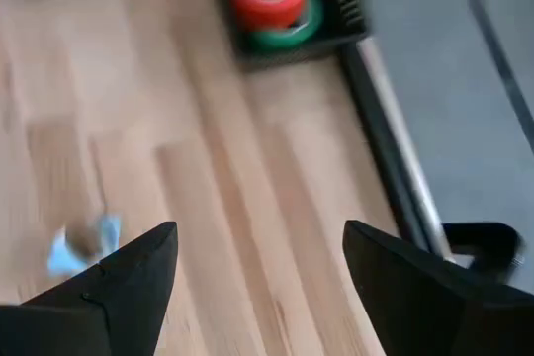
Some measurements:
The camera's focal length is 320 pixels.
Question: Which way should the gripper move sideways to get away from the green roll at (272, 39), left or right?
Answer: left

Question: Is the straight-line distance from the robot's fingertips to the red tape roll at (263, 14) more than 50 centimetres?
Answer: No.

